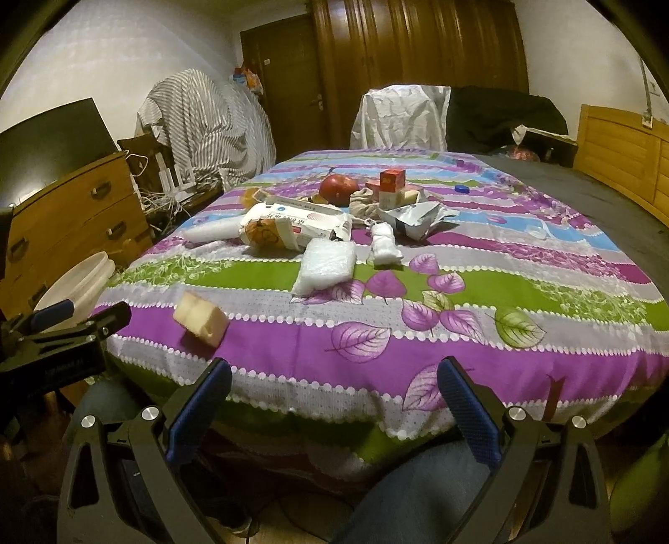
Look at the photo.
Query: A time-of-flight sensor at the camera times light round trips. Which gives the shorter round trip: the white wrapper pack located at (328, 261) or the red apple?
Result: the white wrapper pack
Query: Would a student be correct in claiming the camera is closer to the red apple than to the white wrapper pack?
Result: no
